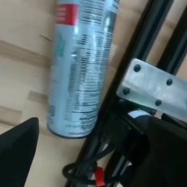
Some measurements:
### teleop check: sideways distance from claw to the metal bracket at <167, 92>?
Probably 10.8 cm right.

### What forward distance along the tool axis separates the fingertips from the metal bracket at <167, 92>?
Around 13.4 cm to go.

